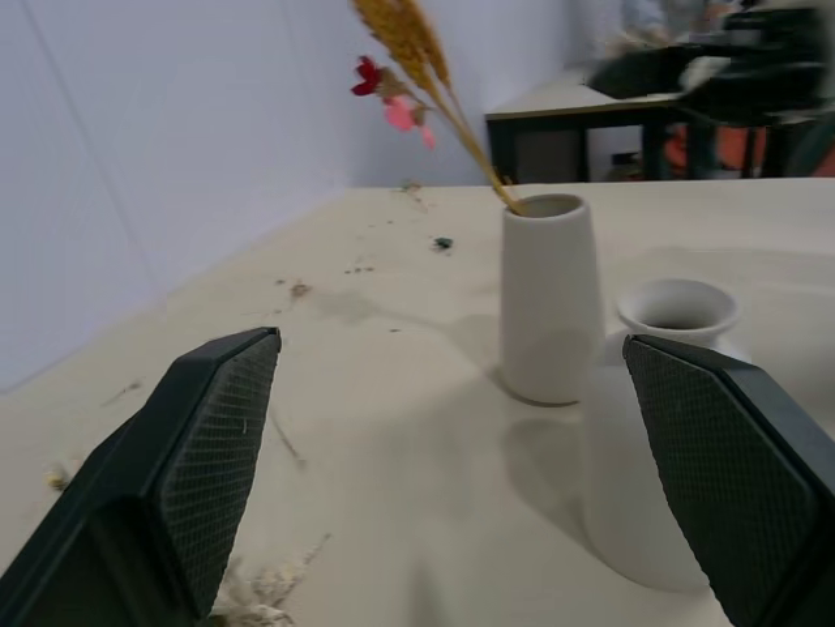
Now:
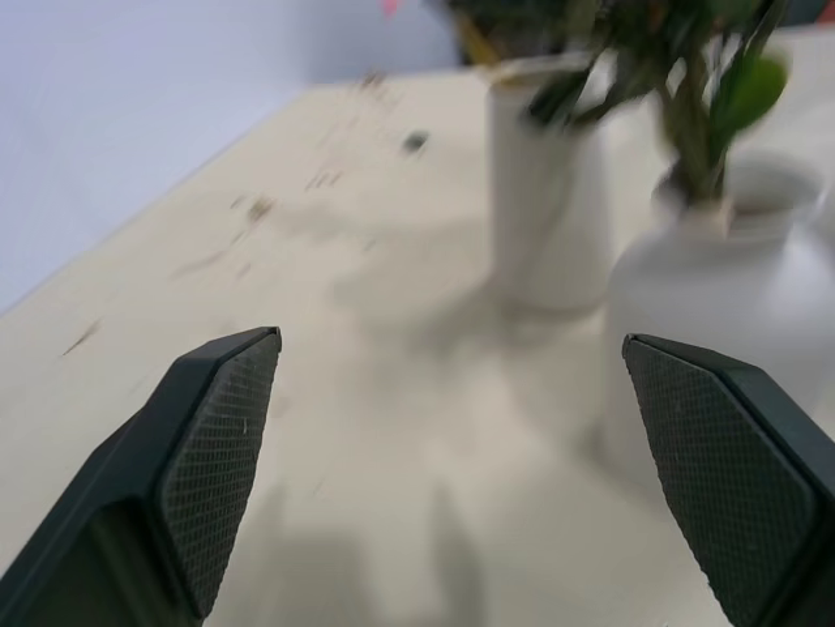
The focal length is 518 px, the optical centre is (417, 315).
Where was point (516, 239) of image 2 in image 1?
[519, 335]
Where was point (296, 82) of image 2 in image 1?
[343, 184]
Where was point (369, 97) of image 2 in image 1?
[409, 198]
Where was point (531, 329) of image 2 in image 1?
[529, 417]
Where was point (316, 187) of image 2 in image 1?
[350, 276]
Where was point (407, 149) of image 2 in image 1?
[435, 250]
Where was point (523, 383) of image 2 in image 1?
[518, 463]
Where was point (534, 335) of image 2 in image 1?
[531, 422]
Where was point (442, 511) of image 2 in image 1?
[434, 570]
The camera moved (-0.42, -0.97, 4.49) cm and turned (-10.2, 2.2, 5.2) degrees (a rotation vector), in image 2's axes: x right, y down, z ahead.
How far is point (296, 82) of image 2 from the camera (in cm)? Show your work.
Same point in image 1: (343, 184)
Lens distortion: small
Corrected for the turn = (343, 184) rotated by (10.2, -2.2, -5.2) degrees = (300, 88)
Shift in y = 88 − 82 = 6 px, too small to triangulate
Estimated depth ≈ 77.1 cm
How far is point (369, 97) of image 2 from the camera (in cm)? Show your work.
Same point in image 1: (409, 198)
Lens distortion: small
Corrected for the turn = (409, 198) rotated by (10.2, -2.2, -5.2) degrees = (372, 98)
Shift in x = 372 − 369 = 3 px, too small to triangulate
Estimated depth ≈ 81.1 cm
